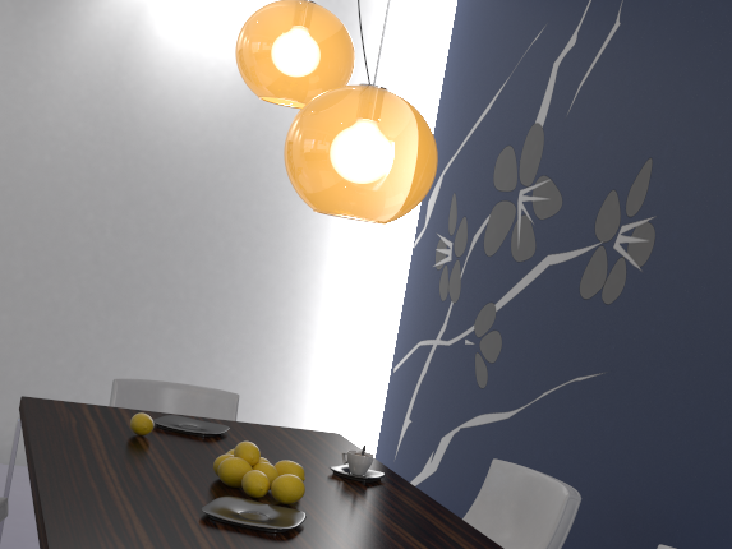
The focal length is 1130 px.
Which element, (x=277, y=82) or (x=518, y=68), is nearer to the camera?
(x=277, y=82)

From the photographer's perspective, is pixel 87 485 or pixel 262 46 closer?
pixel 87 485

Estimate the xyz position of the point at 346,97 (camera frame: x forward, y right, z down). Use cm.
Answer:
(253, -4, -39)

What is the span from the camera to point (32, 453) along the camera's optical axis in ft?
9.86

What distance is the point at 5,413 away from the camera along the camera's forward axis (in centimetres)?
617

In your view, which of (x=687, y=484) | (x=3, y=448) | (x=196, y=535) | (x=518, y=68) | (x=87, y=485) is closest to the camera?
(x=196, y=535)

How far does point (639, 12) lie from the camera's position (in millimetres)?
4532

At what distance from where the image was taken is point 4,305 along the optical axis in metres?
6.13

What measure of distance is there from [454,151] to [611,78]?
1595mm

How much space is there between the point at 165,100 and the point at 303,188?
3.95 meters

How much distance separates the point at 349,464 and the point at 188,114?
11.2 feet

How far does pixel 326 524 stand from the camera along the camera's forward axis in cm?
278

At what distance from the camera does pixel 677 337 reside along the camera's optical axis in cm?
392

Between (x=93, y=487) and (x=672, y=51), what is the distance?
2714 mm

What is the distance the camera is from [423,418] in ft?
19.5

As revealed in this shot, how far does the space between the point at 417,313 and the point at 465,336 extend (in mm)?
703

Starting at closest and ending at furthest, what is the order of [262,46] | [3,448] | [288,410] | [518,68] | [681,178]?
[262,46] < [681,178] < [518,68] < [3,448] < [288,410]

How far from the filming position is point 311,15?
3.28 meters

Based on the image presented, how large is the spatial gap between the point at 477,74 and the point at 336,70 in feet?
9.32

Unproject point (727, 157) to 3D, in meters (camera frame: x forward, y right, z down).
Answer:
(3.82, 1.24, -0.40)

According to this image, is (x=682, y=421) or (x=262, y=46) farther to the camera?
(x=682, y=421)

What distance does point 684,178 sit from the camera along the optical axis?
13.3 ft

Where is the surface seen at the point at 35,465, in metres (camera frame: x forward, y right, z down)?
(2.88, -0.83, 0.48)
